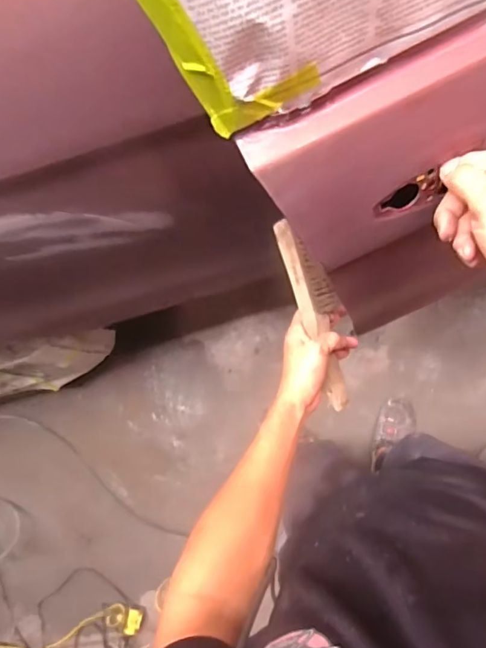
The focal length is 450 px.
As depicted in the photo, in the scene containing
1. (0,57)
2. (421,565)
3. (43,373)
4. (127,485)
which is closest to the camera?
(421,565)

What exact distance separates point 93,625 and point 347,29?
1719 millimetres

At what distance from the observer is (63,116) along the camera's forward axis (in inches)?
20.52

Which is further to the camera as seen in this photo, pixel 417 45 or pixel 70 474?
pixel 70 474

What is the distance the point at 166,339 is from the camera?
1547 millimetres

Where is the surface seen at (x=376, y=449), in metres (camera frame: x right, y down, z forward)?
(0.389, 0.373, 1.219)

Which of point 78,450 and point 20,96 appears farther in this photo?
point 78,450

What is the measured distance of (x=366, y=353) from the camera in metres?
1.361

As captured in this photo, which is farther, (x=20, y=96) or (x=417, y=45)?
(x=20, y=96)

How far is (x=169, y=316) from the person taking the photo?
1518mm

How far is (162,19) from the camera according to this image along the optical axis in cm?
26.4

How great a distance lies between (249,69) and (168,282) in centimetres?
90.5

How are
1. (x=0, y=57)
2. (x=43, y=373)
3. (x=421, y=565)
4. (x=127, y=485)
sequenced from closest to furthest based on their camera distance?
(x=421, y=565), (x=0, y=57), (x=43, y=373), (x=127, y=485)

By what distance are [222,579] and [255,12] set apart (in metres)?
0.410

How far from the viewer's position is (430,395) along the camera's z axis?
1.302 metres

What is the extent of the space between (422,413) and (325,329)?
933 millimetres

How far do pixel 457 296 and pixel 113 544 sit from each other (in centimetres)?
135.2

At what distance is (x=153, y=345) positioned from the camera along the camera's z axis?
155.5 cm

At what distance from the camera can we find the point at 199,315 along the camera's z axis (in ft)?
4.910

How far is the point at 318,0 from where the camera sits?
10.73 inches

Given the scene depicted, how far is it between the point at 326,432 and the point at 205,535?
3.607ft

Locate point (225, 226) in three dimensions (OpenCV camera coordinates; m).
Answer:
(-0.037, -0.235, 1.213)

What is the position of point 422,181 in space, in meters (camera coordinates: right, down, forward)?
(0.149, -0.113, 0.374)
